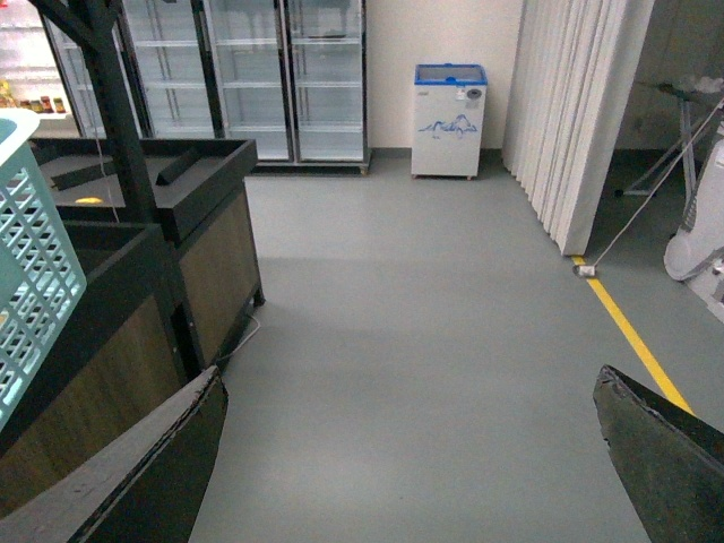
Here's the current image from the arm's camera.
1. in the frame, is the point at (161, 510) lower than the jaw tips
Yes
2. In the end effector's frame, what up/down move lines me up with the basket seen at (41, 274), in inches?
Down 4.9 in
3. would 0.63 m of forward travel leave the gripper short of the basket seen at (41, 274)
No
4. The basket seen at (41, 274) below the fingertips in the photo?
No
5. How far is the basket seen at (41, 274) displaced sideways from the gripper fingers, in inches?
Left 11.5 in
